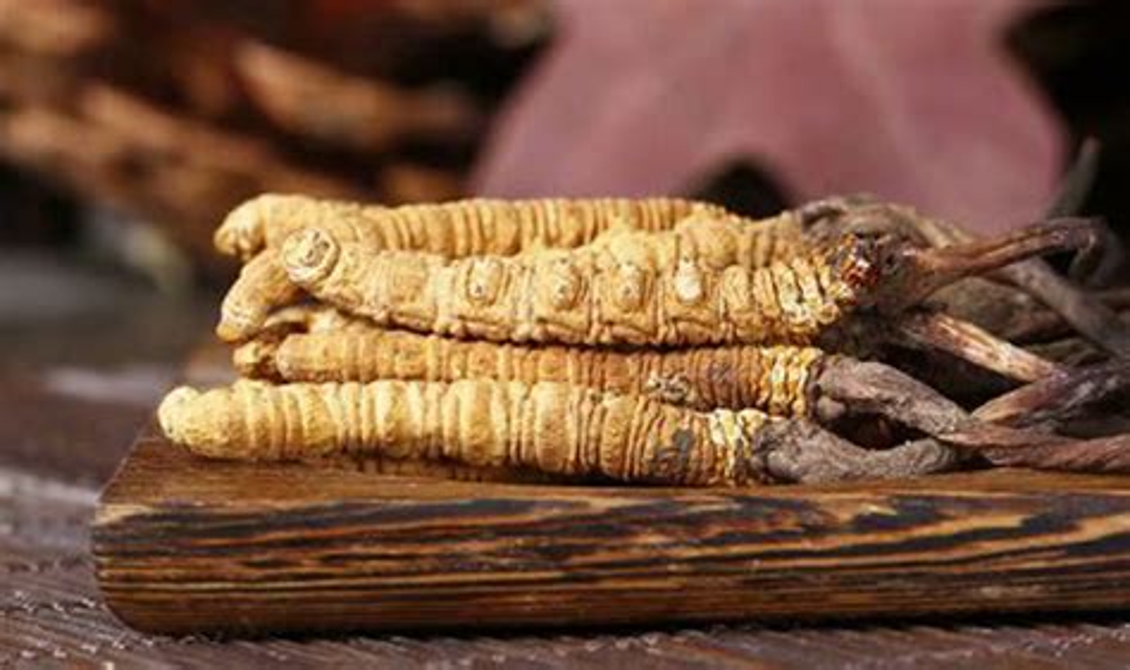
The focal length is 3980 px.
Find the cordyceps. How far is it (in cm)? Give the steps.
Position in the image: (449, 234)
Edge pixels: (220, 249), (792, 215)
Apparent size = sqrt((792 - 220)**2 + (249 - 215)**2) = 573 px
Physical size ~ 4.0 cm
Depth = focal length * physical size / apparent size = 3980 * 4.0 / 573 = 27.8 cm
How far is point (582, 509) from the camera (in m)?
0.249
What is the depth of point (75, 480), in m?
0.327
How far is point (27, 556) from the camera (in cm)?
28.8
